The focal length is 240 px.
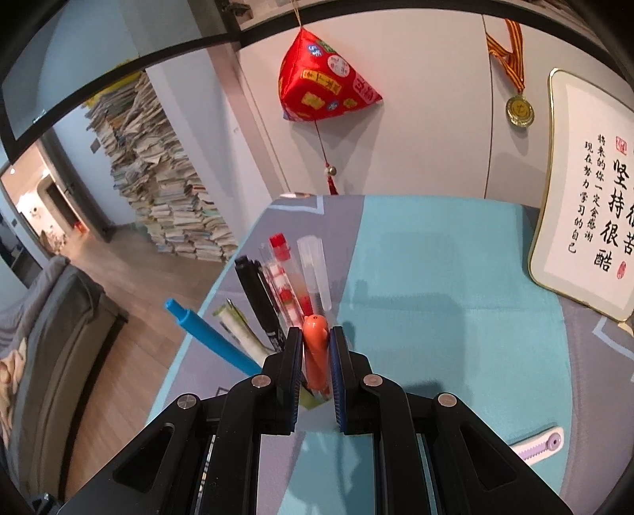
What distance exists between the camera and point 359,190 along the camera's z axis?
0.588 metres

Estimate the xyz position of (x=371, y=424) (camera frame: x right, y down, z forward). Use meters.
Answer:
(0.019, 0.051, 0.068)

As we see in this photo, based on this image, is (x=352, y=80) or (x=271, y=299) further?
(x=352, y=80)

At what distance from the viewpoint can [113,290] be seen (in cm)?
142.1

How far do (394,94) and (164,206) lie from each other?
111.4 centimetres

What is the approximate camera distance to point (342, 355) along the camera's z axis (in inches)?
3.74

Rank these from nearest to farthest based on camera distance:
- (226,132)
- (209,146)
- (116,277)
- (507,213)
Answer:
1. (507,213)
2. (226,132)
3. (209,146)
4. (116,277)

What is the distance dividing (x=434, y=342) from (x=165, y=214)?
1290mm

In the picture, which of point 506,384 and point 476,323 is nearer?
point 506,384

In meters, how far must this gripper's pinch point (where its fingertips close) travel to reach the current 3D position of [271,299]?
0.033

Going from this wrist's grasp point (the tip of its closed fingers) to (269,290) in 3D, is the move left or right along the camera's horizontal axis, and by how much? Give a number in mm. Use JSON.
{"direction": "left", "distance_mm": 26}

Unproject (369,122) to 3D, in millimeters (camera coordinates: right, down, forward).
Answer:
(115, -312, 437)

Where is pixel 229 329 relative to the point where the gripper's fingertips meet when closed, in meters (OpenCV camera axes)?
(-0.051, -0.003, 0.003)

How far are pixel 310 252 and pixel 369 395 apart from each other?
0.231 ft

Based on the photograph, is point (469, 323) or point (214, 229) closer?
point (469, 323)

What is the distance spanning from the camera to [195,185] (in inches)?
32.66

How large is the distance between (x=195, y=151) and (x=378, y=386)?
0.710 metres

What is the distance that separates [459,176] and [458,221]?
10.57 inches

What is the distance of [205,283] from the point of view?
1.128m

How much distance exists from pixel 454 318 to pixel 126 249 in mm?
2486

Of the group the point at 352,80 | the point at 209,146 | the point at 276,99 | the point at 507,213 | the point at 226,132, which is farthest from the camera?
the point at 209,146

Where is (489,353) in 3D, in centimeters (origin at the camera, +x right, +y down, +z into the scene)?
(15.6, 7.4, 16.7)

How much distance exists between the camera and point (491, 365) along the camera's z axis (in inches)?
6.32

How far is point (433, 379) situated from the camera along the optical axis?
0.566ft

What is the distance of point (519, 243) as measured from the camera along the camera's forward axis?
0.735 feet

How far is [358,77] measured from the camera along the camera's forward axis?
32.4 cm

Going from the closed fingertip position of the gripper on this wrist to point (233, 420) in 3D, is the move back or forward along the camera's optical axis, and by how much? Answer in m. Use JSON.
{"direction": "back", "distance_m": 0.070}
